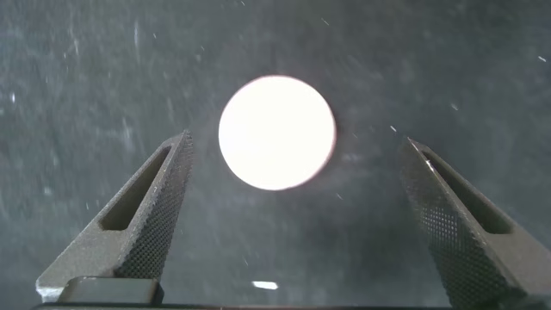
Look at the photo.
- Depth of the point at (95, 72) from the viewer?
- 18.1 centimeters
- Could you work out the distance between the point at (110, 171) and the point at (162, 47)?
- 10.0 centimeters
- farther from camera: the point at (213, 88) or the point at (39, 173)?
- the point at (39, 173)
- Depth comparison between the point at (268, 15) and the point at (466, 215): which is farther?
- the point at (268, 15)
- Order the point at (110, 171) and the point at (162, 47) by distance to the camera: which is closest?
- the point at (162, 47)
